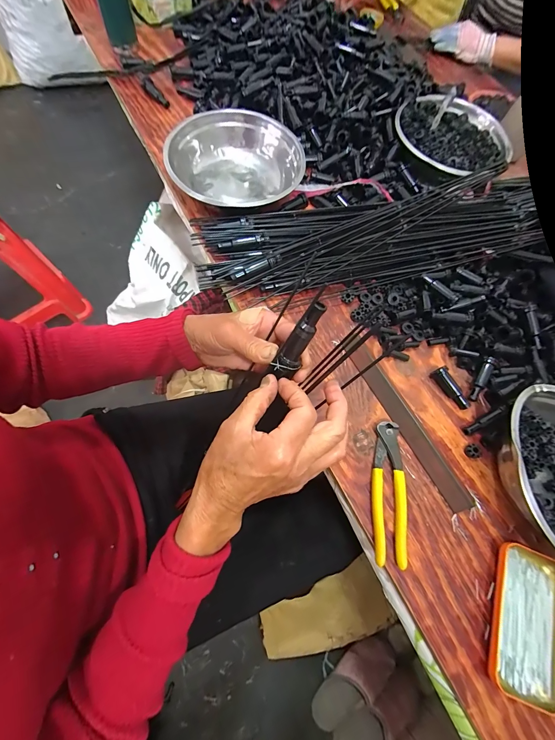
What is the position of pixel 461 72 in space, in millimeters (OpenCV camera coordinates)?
(527, -850, 882)

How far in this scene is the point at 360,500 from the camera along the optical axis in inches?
15.02

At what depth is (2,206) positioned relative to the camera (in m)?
1.493

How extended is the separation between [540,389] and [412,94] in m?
0.638

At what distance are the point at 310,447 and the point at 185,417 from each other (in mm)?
346

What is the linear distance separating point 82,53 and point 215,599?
2.635m

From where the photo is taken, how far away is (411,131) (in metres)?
0.592

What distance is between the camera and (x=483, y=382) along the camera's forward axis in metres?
0.447

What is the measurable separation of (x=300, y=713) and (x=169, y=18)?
1.848 metres

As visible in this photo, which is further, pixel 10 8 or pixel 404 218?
pixel 10 8

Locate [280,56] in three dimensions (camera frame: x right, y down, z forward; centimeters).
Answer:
(0.5, -65.4, 64.4)

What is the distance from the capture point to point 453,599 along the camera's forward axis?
1.159 feet

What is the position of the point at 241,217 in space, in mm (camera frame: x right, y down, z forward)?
(-57, -238, 483)

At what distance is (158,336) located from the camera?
0.341 meters

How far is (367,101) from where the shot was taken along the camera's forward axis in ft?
2.049

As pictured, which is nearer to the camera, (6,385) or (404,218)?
(6,385)

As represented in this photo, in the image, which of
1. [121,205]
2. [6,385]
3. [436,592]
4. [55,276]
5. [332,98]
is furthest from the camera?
[121,205]

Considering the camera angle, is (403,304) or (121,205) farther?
(121,205)

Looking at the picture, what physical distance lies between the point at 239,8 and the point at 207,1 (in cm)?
7.9

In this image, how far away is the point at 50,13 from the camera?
1.579 metres

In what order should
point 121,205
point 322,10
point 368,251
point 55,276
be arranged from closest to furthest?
point 368,251 < point 322,10 < point 55,276 < point 121,205

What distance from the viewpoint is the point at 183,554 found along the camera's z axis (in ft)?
0.812

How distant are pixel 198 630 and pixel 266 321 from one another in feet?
1.371
